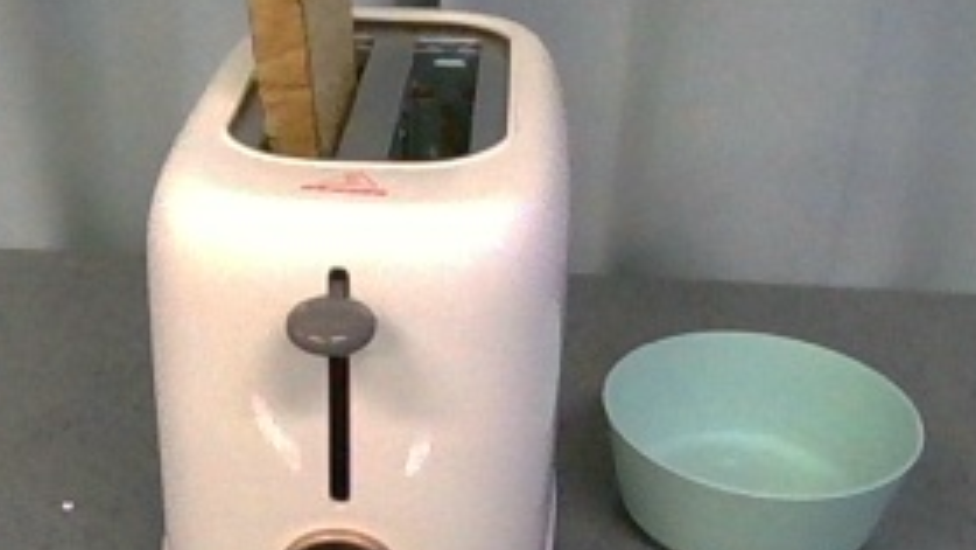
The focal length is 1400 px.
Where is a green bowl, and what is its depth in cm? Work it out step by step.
Location: (767, 446)
Edges: (617, 455), (918, 455)
Size in pixels = 918 - 617 = 301 px
Actual size: about 11.4 cm
Distance from the camera = focal length * actual size / size in pixels = 1400 * 11.4 / 301 = 53.0 cm
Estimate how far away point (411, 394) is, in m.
0.405
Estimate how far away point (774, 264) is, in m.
0.738
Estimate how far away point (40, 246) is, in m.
0.771
